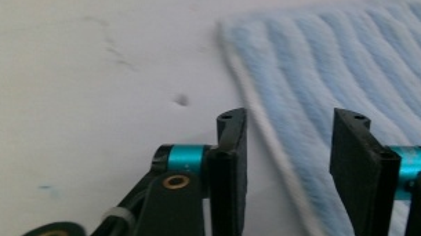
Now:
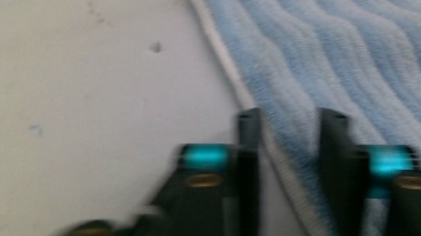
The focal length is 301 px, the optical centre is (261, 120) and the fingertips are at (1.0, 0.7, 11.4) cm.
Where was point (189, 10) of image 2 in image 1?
[228, 70]
